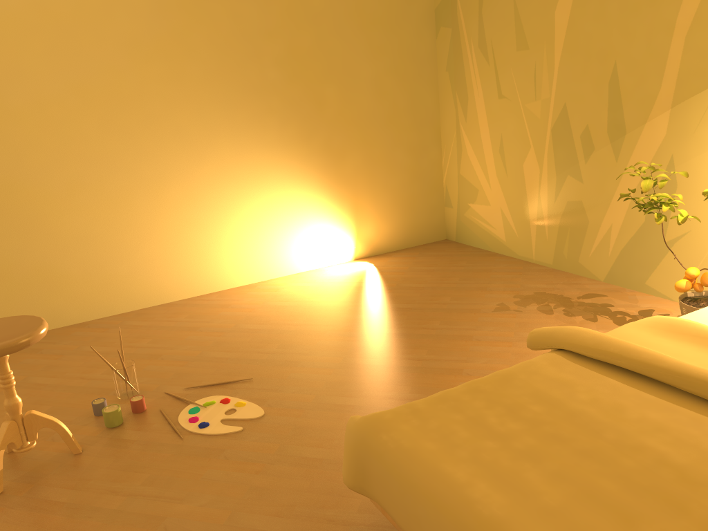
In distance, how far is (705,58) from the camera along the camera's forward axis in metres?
2.93

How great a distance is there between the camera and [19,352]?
3517 millimetres

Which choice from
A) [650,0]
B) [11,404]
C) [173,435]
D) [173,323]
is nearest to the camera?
[11,404]

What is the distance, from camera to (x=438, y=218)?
5.08 m

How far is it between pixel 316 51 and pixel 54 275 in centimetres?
228

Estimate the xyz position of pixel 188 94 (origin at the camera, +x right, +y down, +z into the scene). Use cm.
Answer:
(-107, -110, 395)

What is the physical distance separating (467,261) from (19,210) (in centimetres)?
294

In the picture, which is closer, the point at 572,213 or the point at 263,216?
the point at 572,213

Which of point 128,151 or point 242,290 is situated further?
point 242,290

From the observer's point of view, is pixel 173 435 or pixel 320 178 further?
pixel 320 178

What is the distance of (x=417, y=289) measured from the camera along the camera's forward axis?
3955 millimetres

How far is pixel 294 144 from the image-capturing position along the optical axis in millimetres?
4356

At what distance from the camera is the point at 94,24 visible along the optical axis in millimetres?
3623

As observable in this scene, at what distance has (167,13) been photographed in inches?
150

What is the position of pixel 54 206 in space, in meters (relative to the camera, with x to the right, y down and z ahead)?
(-1.81, -0.36, 3.72)

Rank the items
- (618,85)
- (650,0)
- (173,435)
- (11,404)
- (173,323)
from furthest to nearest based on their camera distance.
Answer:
(173,323)
(618,85)
(650,0)
(173,435)
(11,404)

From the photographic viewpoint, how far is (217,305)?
400 cm

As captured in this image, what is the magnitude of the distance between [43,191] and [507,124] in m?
3.02

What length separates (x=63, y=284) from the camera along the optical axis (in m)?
3.83

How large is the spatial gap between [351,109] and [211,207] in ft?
4.14

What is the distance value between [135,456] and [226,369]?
0.75 meters

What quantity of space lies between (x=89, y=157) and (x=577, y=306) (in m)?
3.02

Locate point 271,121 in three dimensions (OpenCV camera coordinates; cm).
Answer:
(-57, -100, 424)
